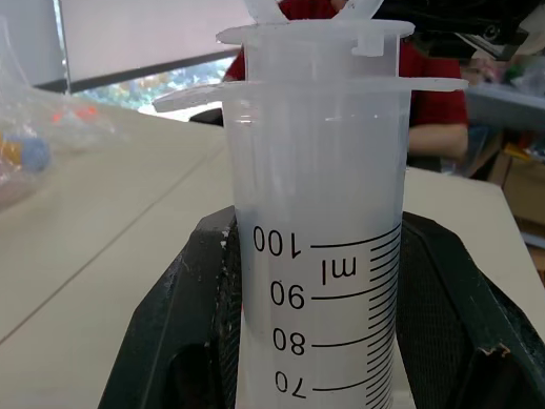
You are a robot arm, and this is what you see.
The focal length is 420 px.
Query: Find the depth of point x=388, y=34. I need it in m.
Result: Approximately 0.071 m.
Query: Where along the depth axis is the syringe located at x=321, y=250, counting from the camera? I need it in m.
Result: Its depth is about 0.076 m.
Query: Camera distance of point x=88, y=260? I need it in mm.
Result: Estimated at 351 mm.
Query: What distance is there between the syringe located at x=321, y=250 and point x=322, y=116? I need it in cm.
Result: ~2.4 cm
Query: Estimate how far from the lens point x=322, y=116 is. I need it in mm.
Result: It's roughly 70 mm from the lens.
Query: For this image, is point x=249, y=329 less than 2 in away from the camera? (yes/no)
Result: No
